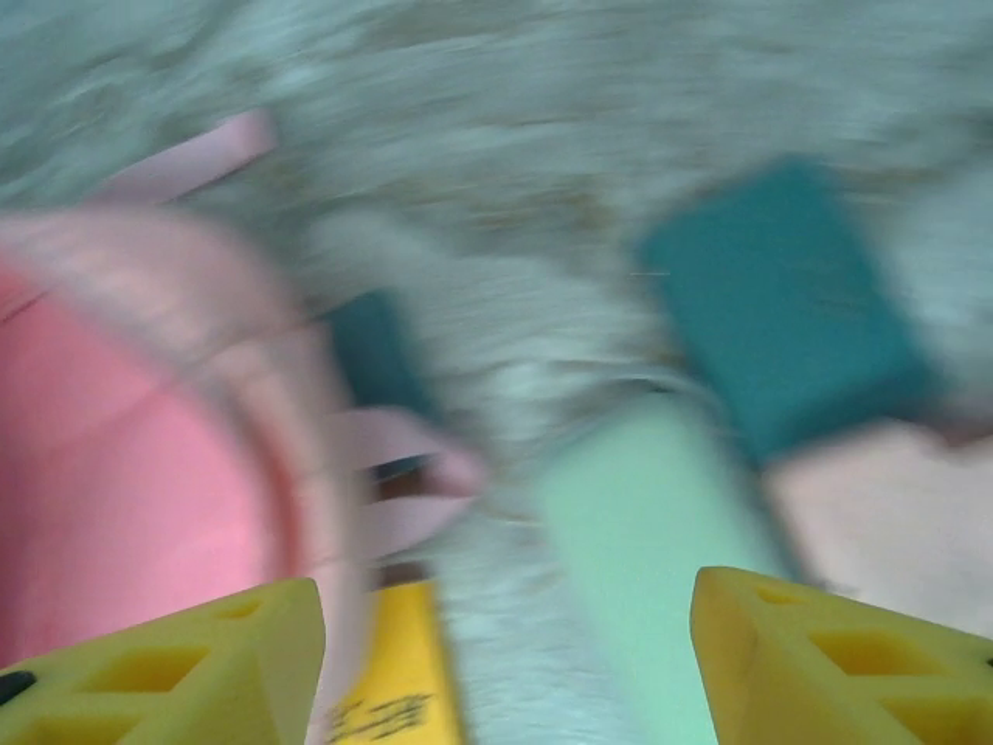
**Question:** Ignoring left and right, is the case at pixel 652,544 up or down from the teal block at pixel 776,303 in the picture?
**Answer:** down

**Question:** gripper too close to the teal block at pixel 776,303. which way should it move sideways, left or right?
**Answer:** left

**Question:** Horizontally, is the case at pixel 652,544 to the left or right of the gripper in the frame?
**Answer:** right

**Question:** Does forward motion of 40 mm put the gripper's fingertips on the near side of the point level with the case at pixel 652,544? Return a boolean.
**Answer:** true

